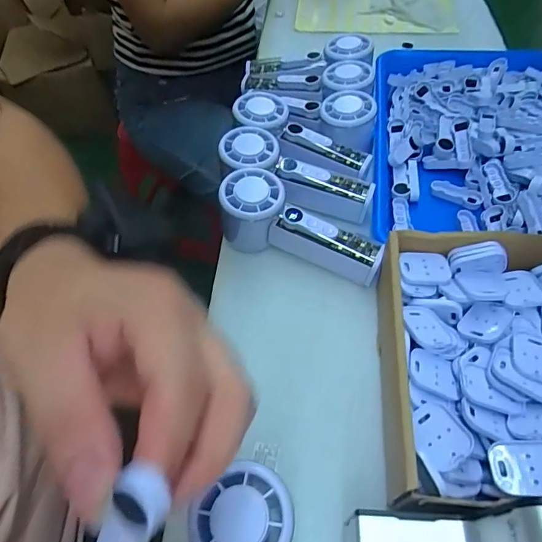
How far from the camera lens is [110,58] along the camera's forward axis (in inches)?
62.18

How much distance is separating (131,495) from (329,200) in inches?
12.62

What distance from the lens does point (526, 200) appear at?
15.31 inches

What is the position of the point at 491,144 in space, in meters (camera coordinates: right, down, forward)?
(0.219, -0.125, 0.420)

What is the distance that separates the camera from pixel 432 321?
30.8cm

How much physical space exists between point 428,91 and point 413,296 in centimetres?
27.9

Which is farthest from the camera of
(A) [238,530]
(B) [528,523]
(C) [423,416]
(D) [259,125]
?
(D) [259,125]

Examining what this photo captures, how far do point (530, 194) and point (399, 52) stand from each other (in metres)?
0.28

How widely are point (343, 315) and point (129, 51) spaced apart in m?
0.68

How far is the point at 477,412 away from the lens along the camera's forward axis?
262mm

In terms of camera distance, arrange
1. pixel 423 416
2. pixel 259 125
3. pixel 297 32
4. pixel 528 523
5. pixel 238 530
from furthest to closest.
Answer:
1. pixel 297 32
2. pixel 259 125
3. pixel 423 416
4. pixel 238 530
5. pixel 528 523

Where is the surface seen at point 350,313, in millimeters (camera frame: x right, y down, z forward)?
(68, 37, 362)

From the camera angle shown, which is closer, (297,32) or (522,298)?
(522,298)

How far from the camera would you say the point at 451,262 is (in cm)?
32.9

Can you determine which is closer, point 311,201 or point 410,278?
point 410,278

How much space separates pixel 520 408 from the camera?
0.26 m

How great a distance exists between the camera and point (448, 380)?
0.29 metres

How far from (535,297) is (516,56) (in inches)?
14.61

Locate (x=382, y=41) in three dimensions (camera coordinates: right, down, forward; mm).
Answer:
(172, -353, 650)

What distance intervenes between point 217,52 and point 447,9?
1.373 ft

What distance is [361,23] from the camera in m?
0.67

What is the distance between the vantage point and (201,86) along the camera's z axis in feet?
2.71

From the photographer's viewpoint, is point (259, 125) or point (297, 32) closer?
point (259, 125)
